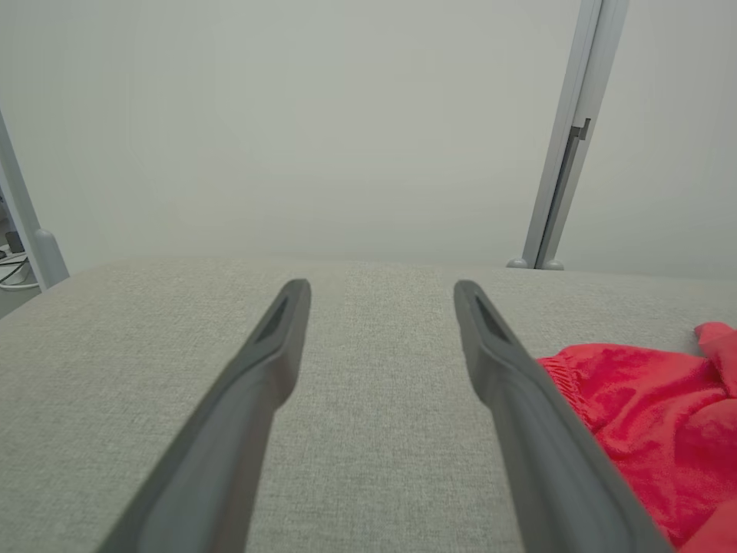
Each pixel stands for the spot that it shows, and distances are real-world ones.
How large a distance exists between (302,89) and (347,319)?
1.512 ft

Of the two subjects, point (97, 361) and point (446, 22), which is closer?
point (97, 361)

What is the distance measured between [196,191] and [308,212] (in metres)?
0.21

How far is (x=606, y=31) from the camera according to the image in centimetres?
52.3

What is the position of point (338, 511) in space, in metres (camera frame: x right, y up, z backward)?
(-0.014, -0.115, -0.188)

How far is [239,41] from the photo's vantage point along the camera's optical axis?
1.943ft

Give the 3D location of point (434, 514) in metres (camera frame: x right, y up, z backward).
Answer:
(0.033, -0.117, -0.185)

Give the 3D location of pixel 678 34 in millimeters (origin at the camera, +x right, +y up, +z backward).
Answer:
(467, 365, -510)

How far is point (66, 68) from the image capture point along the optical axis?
25.31 inches

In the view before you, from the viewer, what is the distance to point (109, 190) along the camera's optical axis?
75.3 centimetres

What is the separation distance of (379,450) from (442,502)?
43 millimetres

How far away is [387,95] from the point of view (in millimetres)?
606

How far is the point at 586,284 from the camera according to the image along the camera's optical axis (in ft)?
1.28

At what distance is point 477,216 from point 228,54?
50.3 centimetres

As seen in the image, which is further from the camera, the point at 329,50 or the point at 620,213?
the point at 620,213

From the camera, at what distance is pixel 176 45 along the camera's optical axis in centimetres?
60.5

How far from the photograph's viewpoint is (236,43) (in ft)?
1.95

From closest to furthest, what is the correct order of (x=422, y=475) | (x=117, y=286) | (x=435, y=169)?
(x=422, y=475) → (x=117, y=286) → (x=435, y=169)

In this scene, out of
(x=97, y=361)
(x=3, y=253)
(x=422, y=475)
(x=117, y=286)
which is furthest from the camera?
(x=3, y=253)

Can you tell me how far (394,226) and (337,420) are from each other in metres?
0.53

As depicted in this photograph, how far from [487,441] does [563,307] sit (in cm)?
18.0

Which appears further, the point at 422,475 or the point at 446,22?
the point at 446,22

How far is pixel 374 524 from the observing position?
7.15 inches
